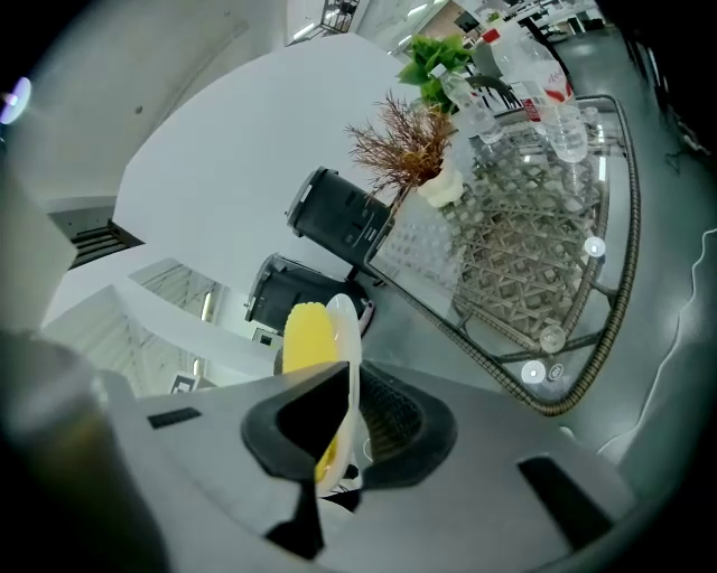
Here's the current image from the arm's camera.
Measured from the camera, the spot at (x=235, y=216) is 150 cm away.
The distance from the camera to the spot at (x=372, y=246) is 63 cm.
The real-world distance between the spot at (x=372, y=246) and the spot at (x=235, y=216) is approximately 169 cm.
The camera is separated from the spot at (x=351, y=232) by 130 cm.
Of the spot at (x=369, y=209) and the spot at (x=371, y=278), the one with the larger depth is the spot at (x=371, y=278).
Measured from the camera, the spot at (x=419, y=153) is 27 cm away.
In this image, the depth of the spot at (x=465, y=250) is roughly 30 cm.
